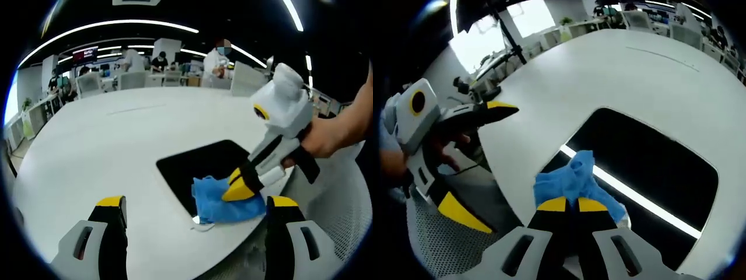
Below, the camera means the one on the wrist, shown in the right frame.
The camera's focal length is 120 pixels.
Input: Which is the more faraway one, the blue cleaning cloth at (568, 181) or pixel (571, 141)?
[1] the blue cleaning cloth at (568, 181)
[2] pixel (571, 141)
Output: 2
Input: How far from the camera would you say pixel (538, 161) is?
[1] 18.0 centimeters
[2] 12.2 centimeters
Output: 1
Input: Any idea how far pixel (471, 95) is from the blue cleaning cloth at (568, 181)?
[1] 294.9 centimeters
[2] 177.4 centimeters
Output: 1
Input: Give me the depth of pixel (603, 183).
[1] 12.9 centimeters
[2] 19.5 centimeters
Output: 1
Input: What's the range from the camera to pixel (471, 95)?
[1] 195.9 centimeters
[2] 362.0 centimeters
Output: 1
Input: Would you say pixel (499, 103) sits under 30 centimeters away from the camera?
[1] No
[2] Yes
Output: 2
